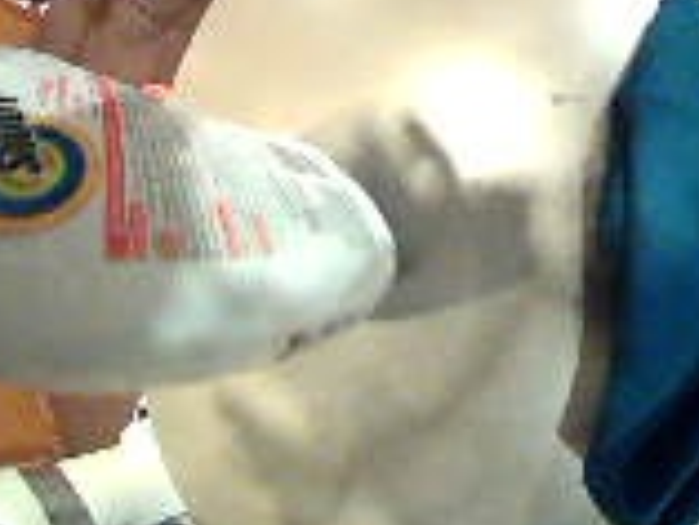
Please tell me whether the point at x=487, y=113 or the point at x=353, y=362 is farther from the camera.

The point at x=353, y=362.

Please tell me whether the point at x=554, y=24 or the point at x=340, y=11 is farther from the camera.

The point at x=340, y=11.

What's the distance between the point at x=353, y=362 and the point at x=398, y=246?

About 6.0 centimeters.

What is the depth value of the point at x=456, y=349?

About 14.8 centimeters.

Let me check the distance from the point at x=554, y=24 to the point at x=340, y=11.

About 12.1 centimeters.

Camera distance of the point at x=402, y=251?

About 15.4 centimeters.

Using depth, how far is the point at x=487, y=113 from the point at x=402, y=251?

About 7.3 centimeters.

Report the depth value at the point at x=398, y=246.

About 15.4 centimeters.

